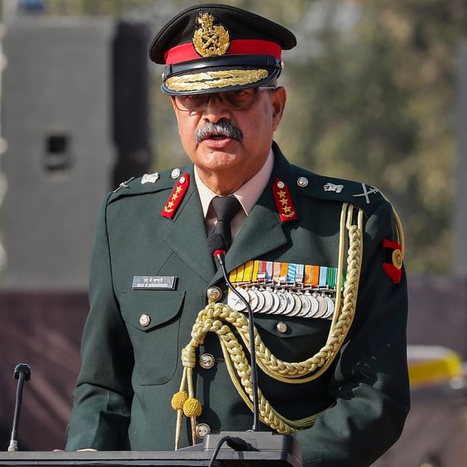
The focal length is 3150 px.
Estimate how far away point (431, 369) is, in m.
18.453
